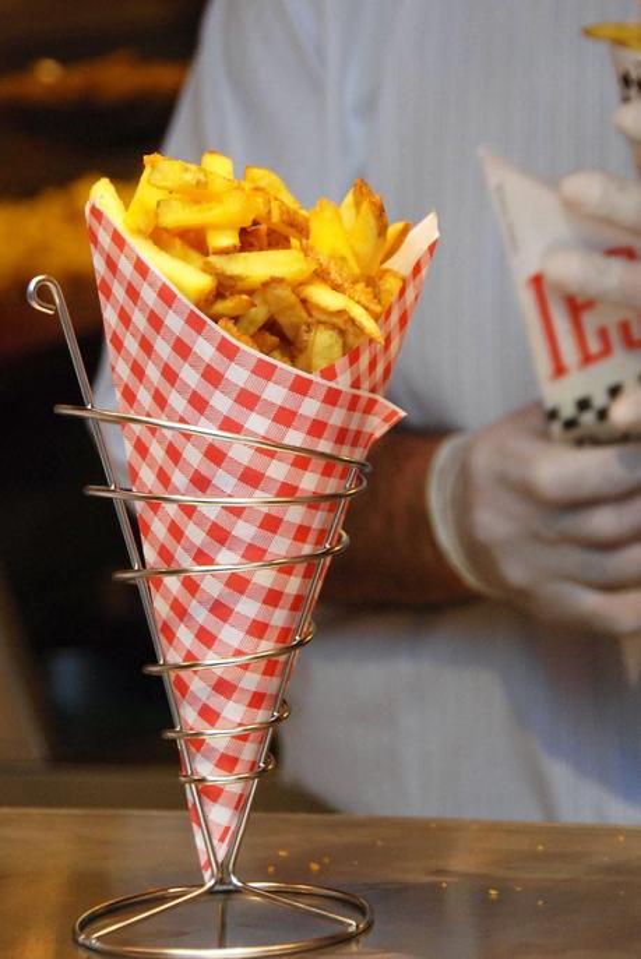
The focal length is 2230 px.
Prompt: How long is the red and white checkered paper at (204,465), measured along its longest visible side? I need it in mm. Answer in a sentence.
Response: A ruler laid along the red and white checkered paper at (204,465) would read about 240 mm.

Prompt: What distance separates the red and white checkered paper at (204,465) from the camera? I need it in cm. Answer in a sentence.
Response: In camera coordinates, the red and white checkered paper at (204,465) has a depth of 77.7 cm.

